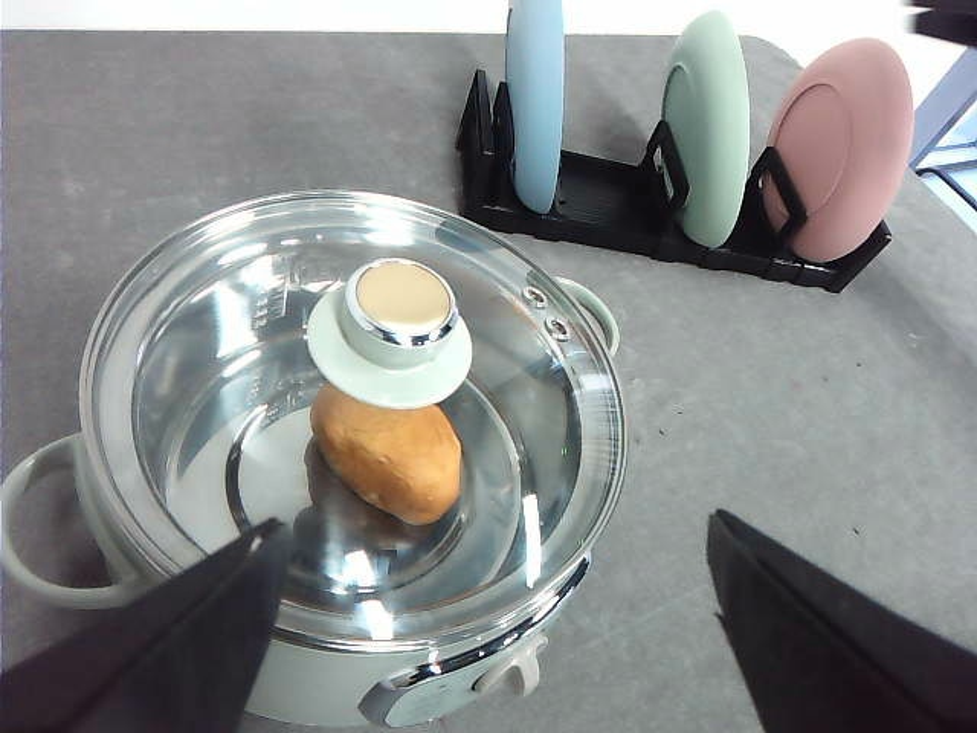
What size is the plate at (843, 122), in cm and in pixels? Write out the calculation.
True size ≈ 16.9 cm
Edge pixels: (825, 52), (866, 237)
Size in the image = √((866 - 825)² + (237 - 52)²) = 189 px
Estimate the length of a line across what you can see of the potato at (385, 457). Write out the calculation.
True size ≈ 7.6 cm
Edge pixels: (318, 444), (460, 472)
Size in the image = √((460 - 318)² + (472 - 444)²) = 145 px
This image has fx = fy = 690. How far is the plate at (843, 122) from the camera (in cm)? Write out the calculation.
Distance = focal length × true size / size in the image = 690 × 16.9 / 189 = 61.7 cm
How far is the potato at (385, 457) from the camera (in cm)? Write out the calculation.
Distance = focal length × true size / size in the image = 690 × 7.6 / 145 = 36.2 cm
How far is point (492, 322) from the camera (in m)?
0.41
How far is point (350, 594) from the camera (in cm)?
37.1
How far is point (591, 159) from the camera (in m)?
0.70
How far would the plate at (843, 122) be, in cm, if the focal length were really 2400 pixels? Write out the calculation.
Distance = focal length × true size / size in the image = 2400 × 16.9 / 189 = 214.6 cm
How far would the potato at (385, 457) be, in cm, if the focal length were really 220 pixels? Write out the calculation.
Distance = focal length × true size / size in the image = 220 × 7.6 / 145 = 11.5 cm
